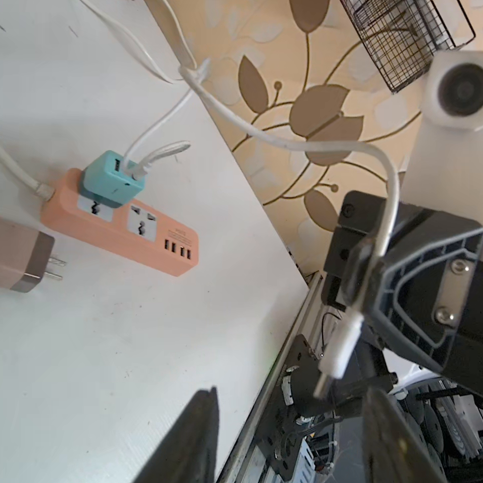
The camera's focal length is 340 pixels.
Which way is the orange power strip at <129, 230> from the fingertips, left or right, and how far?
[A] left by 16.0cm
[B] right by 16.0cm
A

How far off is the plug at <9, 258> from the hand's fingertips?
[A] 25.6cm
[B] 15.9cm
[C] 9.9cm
A

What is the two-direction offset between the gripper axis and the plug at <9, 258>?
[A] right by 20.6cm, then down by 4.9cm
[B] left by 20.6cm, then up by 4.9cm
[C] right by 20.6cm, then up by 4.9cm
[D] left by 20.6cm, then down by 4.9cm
D

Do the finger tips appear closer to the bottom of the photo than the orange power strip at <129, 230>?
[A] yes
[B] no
A

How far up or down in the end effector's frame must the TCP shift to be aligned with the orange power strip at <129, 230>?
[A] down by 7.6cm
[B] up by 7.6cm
A

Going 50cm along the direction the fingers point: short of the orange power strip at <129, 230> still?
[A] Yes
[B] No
B

